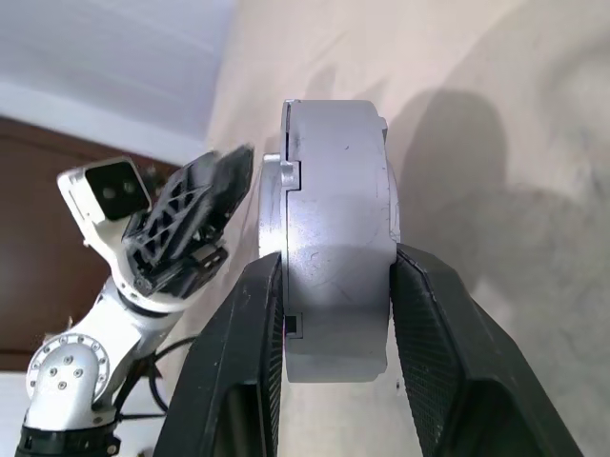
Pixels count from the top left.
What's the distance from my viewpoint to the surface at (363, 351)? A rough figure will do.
The depth is 10 centimetres.
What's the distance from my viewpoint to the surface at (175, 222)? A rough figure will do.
The depth is 20 centimetres.
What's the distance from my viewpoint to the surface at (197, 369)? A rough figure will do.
The depth is 6 centimetres.
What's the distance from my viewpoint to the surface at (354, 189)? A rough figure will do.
The depth is 9 centimetres.
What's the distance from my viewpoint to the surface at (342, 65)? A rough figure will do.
The depth is 25 centimetres.
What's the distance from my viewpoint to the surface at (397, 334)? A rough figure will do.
The depth is 9 centimetres.
